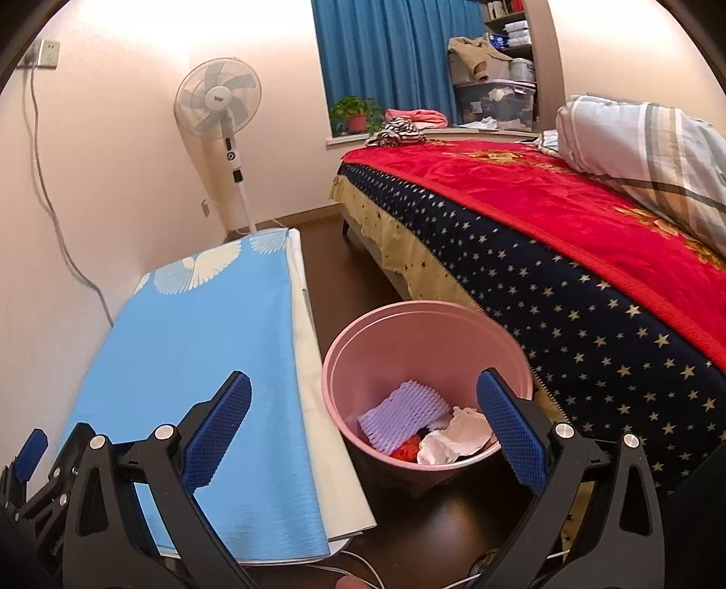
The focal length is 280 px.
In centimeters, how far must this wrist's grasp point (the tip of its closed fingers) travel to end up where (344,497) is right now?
14.1

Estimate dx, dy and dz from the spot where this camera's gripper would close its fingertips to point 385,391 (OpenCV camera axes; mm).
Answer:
(39, 124, 330)

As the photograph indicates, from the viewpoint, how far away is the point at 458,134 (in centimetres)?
166.2

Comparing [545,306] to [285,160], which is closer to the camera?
[545,306]

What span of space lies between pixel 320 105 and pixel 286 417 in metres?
1.696

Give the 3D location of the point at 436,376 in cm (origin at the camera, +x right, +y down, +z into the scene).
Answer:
(12.5, 13.3, 44.6)

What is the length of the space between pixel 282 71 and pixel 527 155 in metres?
1.393

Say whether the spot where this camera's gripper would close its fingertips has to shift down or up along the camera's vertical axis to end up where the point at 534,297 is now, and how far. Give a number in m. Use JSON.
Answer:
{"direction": "up", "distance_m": 0.037}

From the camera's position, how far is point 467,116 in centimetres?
202.4

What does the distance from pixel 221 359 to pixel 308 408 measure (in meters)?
0.165

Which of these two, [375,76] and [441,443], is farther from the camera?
[375,76]

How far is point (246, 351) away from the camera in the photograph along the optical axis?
13.77 inches

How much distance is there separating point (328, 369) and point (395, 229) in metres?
0.405

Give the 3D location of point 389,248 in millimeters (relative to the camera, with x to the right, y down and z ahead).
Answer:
(66, -120, 665)

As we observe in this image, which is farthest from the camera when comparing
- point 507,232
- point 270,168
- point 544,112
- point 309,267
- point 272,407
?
point 544,112

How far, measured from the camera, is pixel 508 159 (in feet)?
2.059

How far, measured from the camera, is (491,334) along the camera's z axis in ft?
1.167

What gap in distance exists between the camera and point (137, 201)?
616 mm

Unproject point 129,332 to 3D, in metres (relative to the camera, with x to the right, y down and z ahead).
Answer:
(-0.477, 0.072, 0.419)

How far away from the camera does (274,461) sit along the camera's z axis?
0.216 m

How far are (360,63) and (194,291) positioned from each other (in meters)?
2.294

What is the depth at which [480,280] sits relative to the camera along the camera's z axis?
0.368 m

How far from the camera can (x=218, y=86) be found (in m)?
0.871

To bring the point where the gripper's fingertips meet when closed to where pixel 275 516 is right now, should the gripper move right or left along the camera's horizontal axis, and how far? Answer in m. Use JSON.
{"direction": "left", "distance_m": 0.074}

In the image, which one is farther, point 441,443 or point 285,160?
point 285,160

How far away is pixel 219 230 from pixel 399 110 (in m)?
1.743

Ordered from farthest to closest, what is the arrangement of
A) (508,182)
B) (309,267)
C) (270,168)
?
(270,168) → (309,267) → (508,182)
